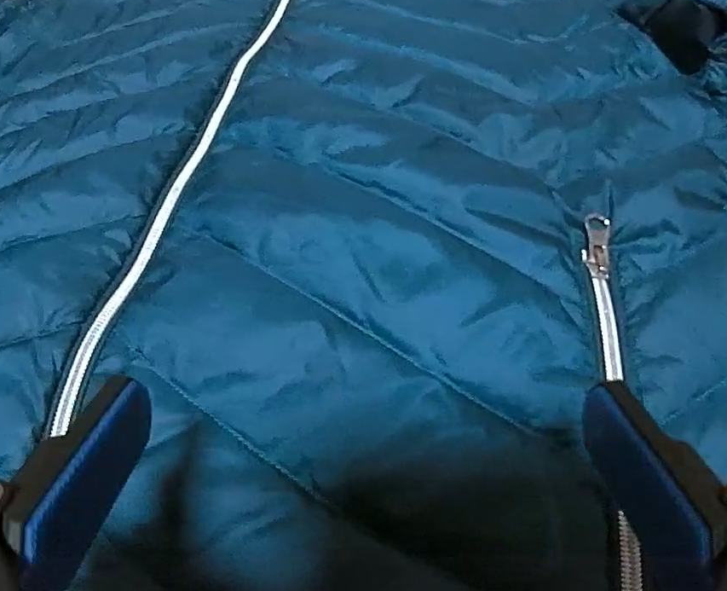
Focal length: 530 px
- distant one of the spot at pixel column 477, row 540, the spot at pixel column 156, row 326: The spot at pixel column 156, row 326
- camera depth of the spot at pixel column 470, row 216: 7.2 inches
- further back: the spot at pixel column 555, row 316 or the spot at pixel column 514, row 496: The spot at pixel column 555, row 316
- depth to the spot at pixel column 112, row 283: 7.3 inches
